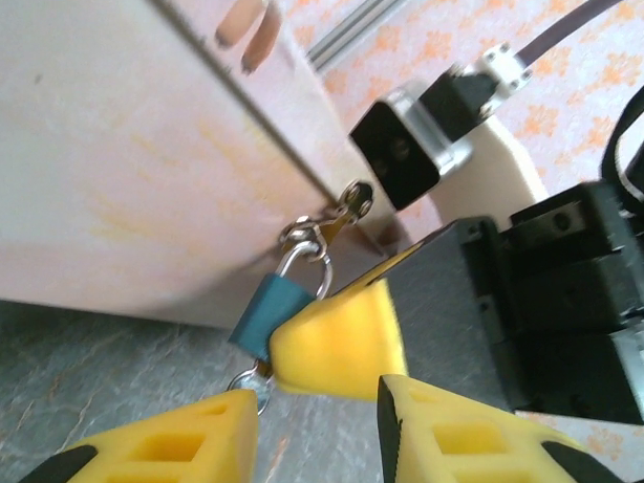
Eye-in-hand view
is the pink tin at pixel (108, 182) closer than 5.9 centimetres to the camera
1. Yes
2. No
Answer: 2
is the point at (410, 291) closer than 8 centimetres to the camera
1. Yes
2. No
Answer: 2
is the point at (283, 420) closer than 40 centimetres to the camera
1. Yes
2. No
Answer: 1
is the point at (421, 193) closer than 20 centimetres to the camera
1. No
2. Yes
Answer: 2
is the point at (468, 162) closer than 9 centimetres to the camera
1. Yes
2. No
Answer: 2
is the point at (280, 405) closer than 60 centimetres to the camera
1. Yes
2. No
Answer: 1
